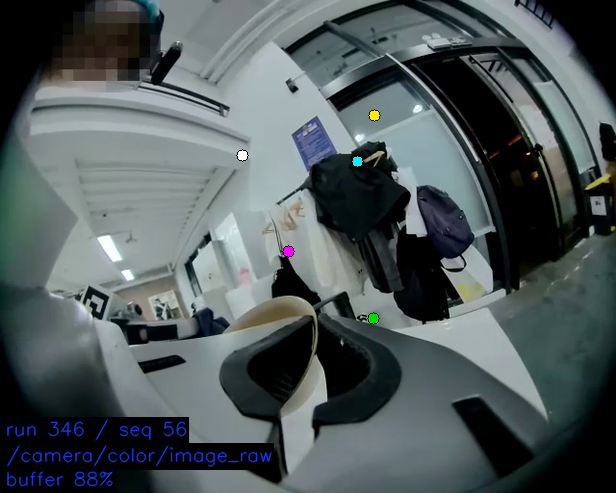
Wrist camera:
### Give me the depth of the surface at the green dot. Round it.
Roughly 108 cm from the viewpoint.

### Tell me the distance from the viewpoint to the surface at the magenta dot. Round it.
Maybe 101 cm.

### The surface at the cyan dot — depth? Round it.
Close to 69 cm.

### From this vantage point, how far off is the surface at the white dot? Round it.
Looks like 138 cm.

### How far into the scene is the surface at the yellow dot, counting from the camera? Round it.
It's roughly 114 cm from the lens.

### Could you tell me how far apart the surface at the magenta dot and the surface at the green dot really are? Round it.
I'd say 88 cm.

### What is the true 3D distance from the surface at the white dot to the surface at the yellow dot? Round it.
That's roughly 150 cm.

